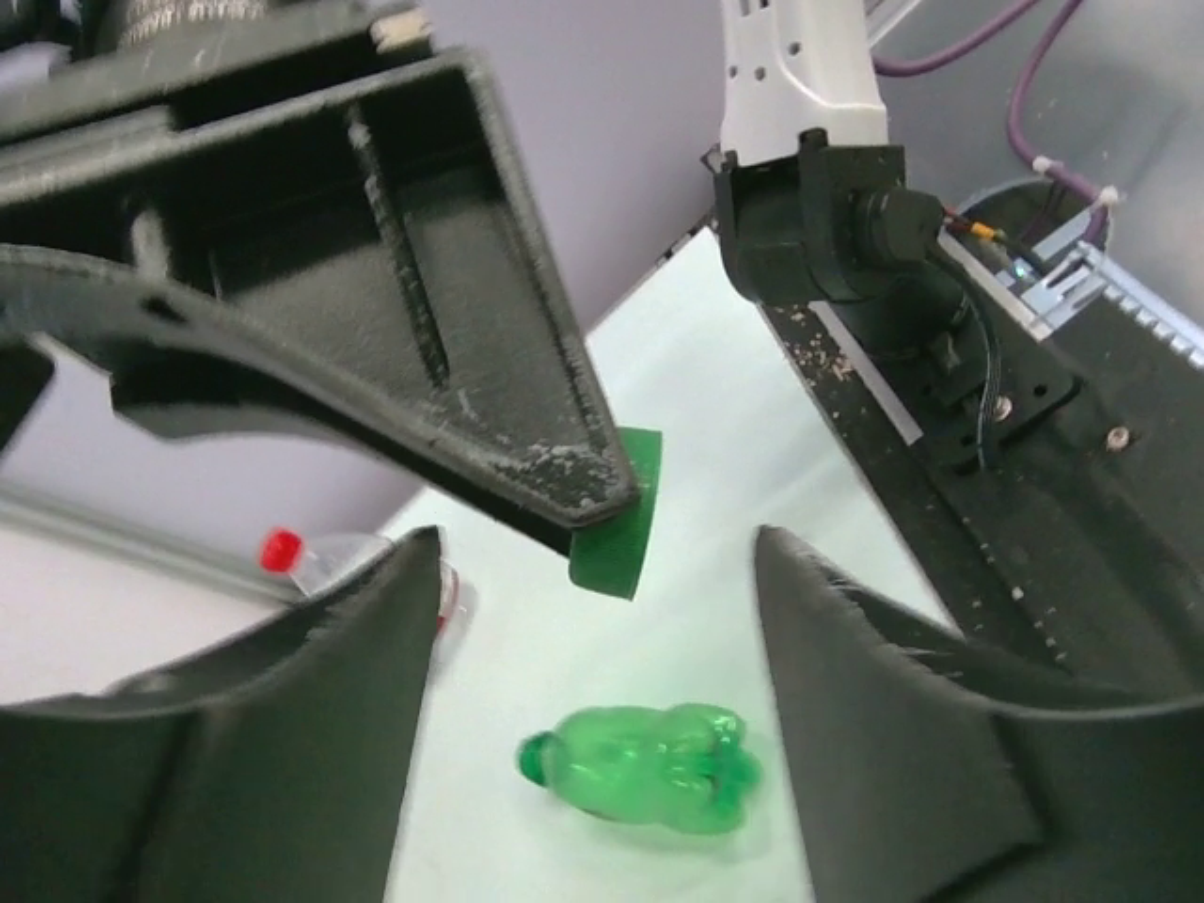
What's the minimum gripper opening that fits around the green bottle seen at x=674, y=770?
57mm

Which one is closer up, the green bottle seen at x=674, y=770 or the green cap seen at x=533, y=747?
the green bottle

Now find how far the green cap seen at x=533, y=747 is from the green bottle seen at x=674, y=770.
124mm

